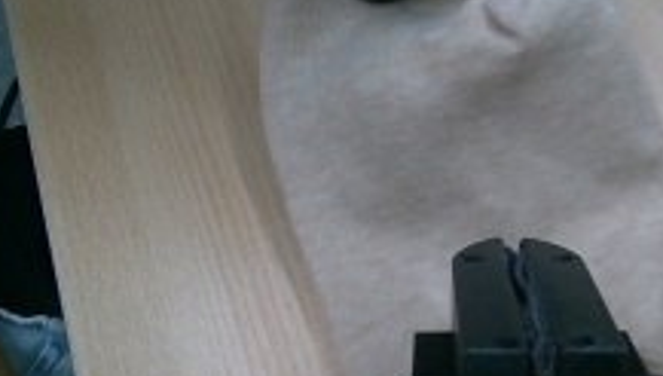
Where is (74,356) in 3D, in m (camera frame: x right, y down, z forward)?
(-0.055, 0.037, 0.153)

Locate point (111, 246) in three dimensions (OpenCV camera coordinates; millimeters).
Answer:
(-50, 14, 166)

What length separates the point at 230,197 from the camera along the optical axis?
16.6 centimetres

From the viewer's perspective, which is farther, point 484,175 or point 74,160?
point 74,160

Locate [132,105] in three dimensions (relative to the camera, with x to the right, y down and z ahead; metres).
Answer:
(-0.050, -0.021, 0.187)

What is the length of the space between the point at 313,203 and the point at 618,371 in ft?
0.310

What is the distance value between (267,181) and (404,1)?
57 mm

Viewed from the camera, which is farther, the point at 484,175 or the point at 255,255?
the point at 255,255

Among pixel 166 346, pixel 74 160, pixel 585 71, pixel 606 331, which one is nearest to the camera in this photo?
pixel 606 331

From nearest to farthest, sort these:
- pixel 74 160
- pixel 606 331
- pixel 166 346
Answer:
pixel 606 331 < pixel 166 346 < pixel 74 160

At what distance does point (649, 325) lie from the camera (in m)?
0.117

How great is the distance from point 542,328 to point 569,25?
0.075 meters

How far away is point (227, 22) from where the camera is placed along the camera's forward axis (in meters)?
0.195

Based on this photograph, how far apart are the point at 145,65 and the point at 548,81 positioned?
113 mm

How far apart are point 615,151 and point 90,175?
12.6cm

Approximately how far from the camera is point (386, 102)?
0.140 meters

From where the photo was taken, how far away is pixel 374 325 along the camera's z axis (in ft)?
0.432

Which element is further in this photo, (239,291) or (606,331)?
(239,291)

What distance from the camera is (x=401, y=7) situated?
13.3 centimetres

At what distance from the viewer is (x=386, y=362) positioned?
0.419ft

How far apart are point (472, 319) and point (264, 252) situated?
92 millimetres

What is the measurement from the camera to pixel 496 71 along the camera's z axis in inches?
5.03

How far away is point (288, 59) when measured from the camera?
14.9 centimetres
